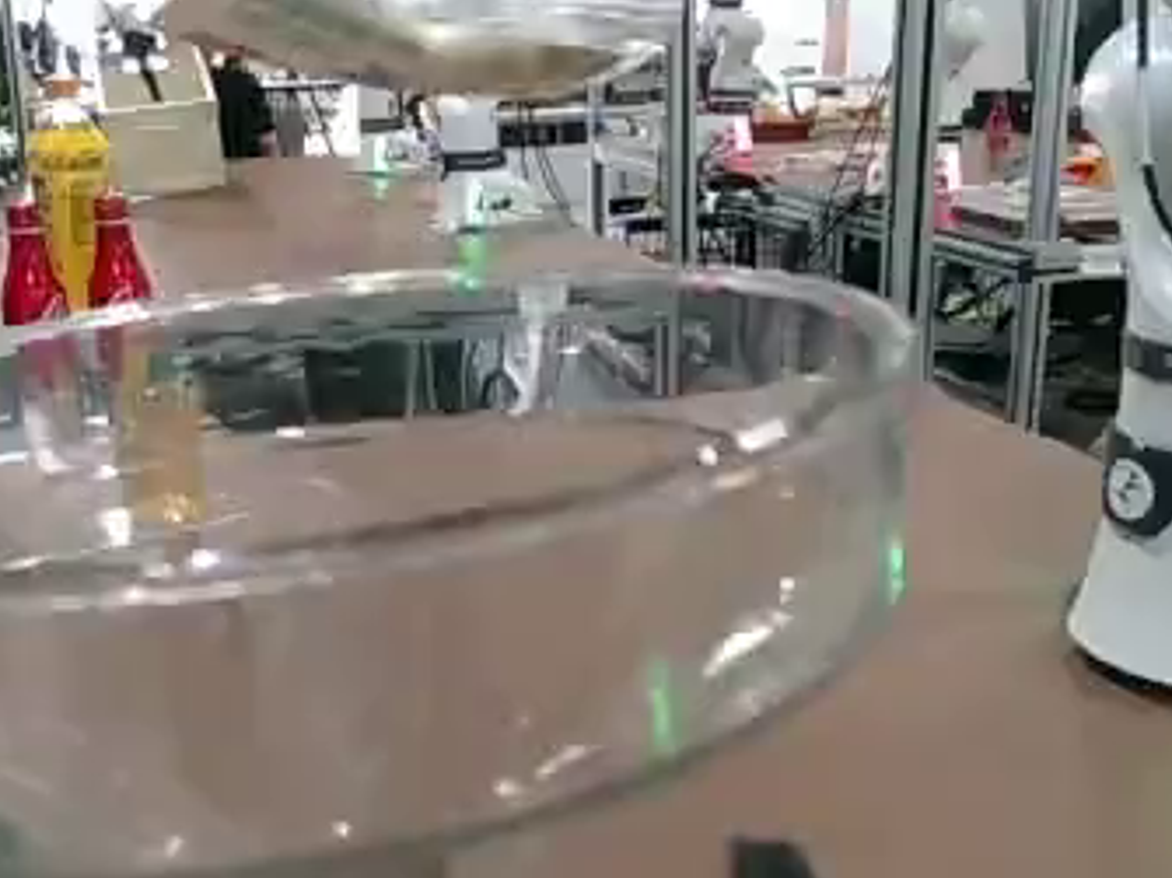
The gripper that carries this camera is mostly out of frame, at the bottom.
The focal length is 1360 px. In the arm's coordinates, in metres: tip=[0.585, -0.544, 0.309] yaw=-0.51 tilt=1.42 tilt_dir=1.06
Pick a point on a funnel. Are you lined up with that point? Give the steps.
Funnel: pixel (274, 589)
Where the gripper would land, going straight down: below the image
Error right in the image ~ 0.001 m
Error up in the image ~ -0.055 m, after correcting for the viewing angle (in raw pixels, the point is above the landing spot)
Image right, in the arm's axes = (cos(yaw), sin(yaw)) = (cos(-0.51), sin(-0.51)) = (0.873, -0.488)
Image up, in the arm's axes = (-sin(yaw), cos(yaw)) = (0.488, 0.873)
Move = error right * image right + error up * image up = 0.001 * (0.873, -0.488) + (-0.055) * (0.488, 0.873) = (-0.026, -0.049) m
Goal = tip + move = (0.585, -0.544) + (-0.026, -0.049) = (0.559, -0.593) m
Distance to move = sqrt((-0.026)**2 + (-0.049)**2) = 0.055 m
Lined up (within 0.02 m)? 0.055 >= 0.02, so no
